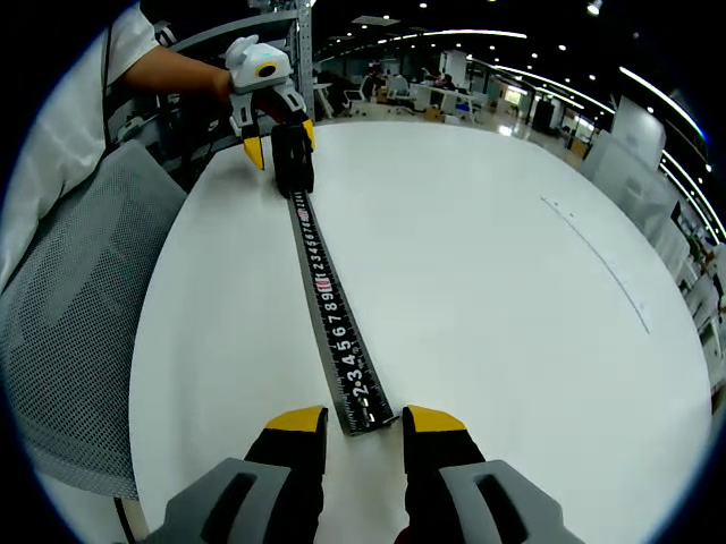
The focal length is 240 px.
Query: For this image, determine the depth of pixel [377, 424].
A: 4.4 inches
B: 20.5 inches
C: 7.4 inches
D: 12.3 inches
Result: A
Query: depth check: pixel [332, 96] beyond pixel [482, 436]?
A: No
B: Yes
Result: B
Query: What distance separates pixel [287, 396] from the camera?
A: 5.0 inches
B: 17.9 inches
C: 9.5 inches
Result: A
Query: Tell me how far into the scene pixel [490, 475] sits, measured from the camera.
A: 1.9 inches
B: 2.8 inches
C: 1.3 inches
D: 4.3 inches
Result: A
